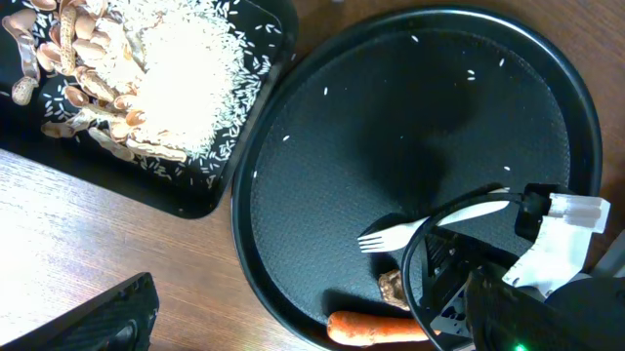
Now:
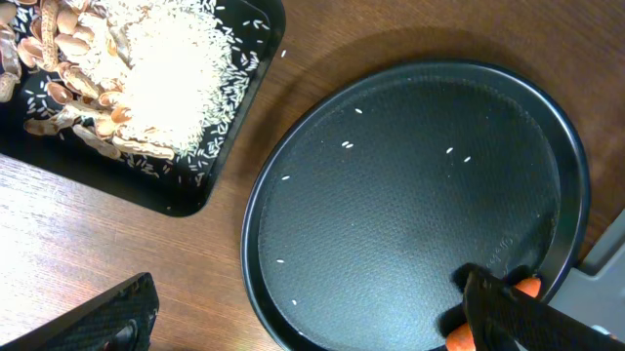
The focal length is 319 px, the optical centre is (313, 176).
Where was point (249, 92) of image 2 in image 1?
[261, 95]
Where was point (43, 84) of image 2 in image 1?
[60, 88]
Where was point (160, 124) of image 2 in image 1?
[173, 127]
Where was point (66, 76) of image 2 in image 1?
[83, 80]
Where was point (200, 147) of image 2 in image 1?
[212, 150]
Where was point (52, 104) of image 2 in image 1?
[68, 107]
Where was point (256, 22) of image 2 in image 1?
[268, 27]
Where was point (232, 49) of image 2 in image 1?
[245, 53]
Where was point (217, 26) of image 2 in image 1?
[230, 31]
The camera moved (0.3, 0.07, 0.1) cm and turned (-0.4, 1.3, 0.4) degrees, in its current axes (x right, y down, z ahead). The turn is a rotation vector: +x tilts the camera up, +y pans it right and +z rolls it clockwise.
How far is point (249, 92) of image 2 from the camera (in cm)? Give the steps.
Match in image 1: (261, 95)
Lens distortion: small
Without the rotation = (261, 95) rotated by (0.4, -1.3, -0.4) degrees = (253, 93)
Shift in x = 253 - 249 = 4 px, too small to triangulate
Estimated depth ≈ 26.9 cm
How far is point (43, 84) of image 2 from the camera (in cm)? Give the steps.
Match in image 1: (60, 88)
Lens distortion: small
Without the rotation = (60, 88) rotated by (0.4, -1.3, -0.4) degrees = (47, 86)
Shift in x = 47 - 43 = 4 px, too small to triangulate
Estimated depth ≈ 24.7 cm
